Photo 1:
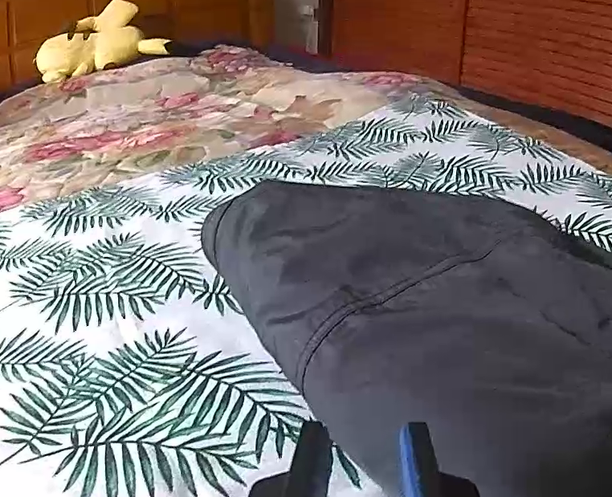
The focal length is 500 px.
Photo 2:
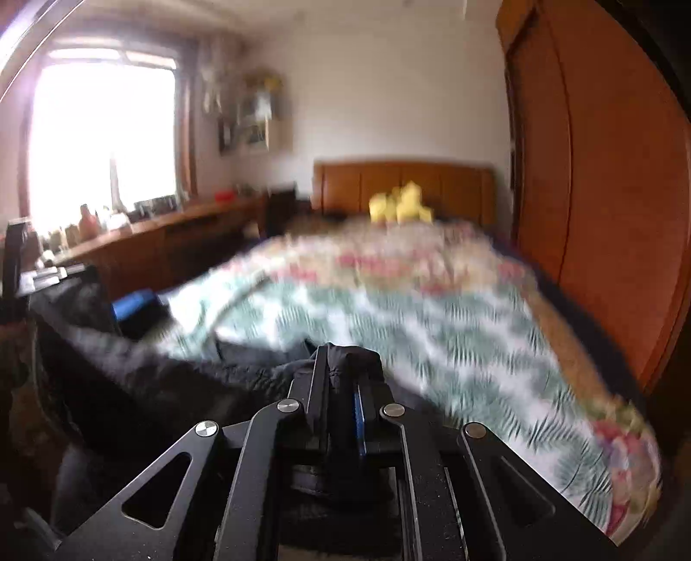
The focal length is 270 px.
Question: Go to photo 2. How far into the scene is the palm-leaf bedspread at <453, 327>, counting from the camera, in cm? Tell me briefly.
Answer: About 63.2 centimeters from the camera.

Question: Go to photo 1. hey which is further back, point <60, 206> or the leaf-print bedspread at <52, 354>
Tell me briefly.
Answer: Point <60, 206> lies farther out.

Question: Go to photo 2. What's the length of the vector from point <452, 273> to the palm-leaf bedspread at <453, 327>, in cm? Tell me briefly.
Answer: Approximately 41.6 centimeters.

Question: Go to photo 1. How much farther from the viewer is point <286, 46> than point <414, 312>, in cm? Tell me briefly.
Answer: Point <286, 46> sits 177.0 centimeters further back.

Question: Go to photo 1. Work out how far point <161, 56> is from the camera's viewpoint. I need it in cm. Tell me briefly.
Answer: About 157.2 centimeters.

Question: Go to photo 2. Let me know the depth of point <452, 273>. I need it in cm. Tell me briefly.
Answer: Close to 98.3 centimeters.

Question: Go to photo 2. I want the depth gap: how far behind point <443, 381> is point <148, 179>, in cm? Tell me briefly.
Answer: 108.7 centimeters.

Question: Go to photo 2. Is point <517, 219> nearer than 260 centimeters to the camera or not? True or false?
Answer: True.

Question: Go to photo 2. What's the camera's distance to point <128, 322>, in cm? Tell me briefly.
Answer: Close to 55.6 centimeters.

